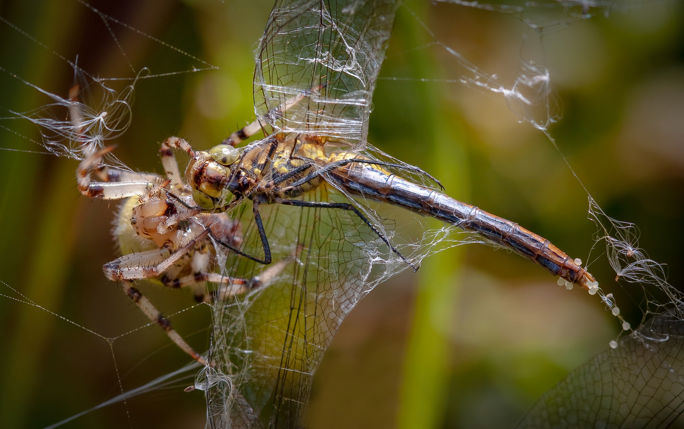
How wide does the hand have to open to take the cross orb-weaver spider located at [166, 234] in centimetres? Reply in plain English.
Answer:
The real width of the cross orb-weaver spider located at [166, 234] is roughly 1.6 cm.
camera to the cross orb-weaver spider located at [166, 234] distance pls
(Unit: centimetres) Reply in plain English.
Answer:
The range from the camera to the cross orb-weaver spider located at [166, 234] is 3.4 cm.
